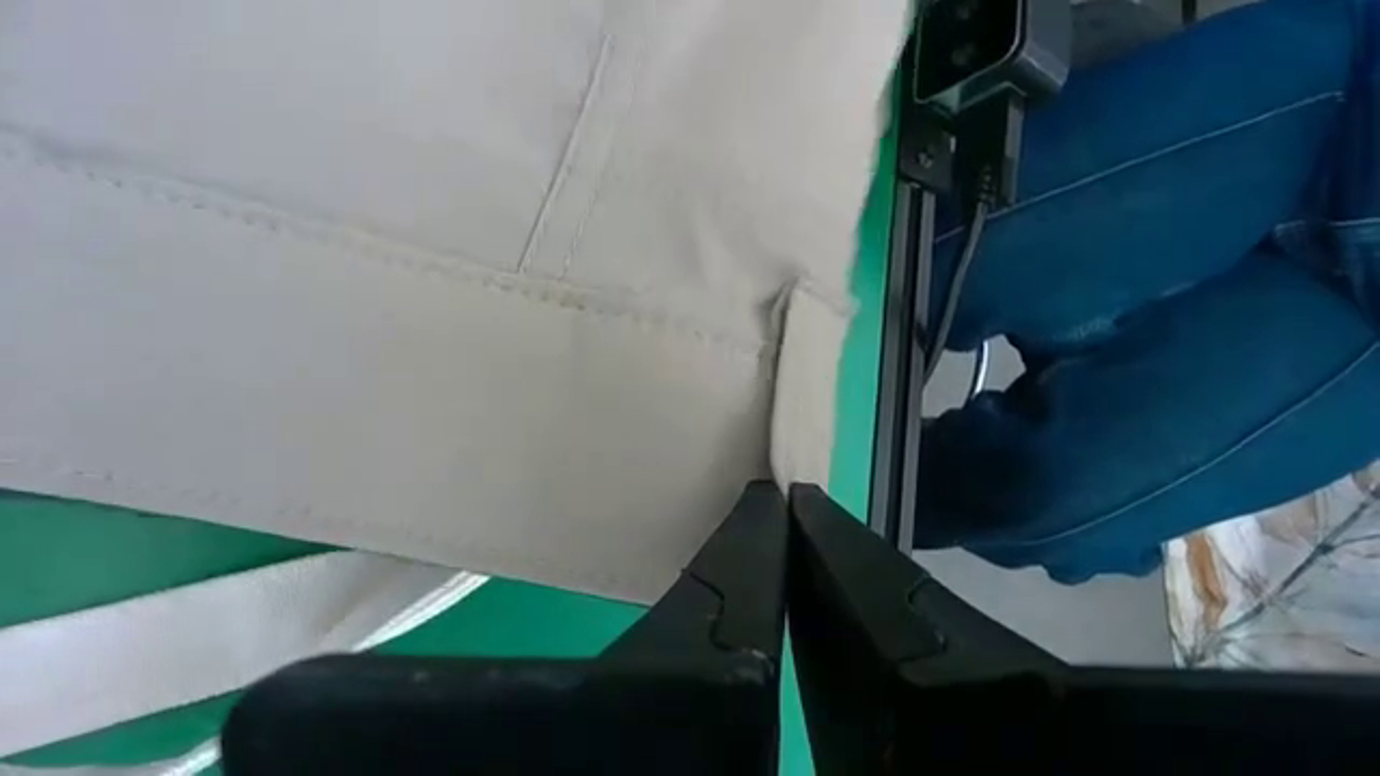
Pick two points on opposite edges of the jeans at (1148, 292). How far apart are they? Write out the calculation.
Physical size ~ 41.4 cm
Edge pixels: (1148, 48), (1148, 570)
Size in the image = 570 - 48 = 522 px
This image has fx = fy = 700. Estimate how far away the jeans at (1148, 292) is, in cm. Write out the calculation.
Distance from the camera = focal length * physical size / size in the image = 700 * 41.4 / 522 = 55.5 cm
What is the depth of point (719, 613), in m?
0.07
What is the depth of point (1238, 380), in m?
0.52
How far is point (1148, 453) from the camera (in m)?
0.50
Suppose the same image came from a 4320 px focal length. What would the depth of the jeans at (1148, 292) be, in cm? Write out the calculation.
Distance from the camera = focal length * physical size / size in the image = 4320 * 41.4 / 522 = 342.6 cm
